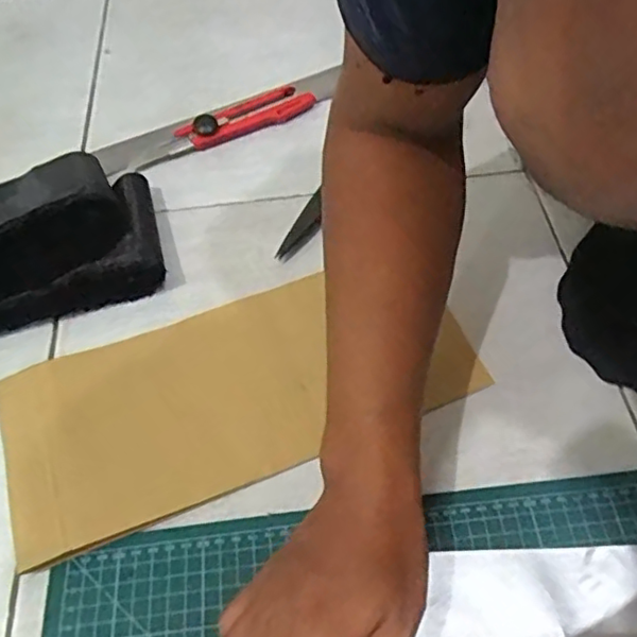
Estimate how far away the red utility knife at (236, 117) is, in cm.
59.3
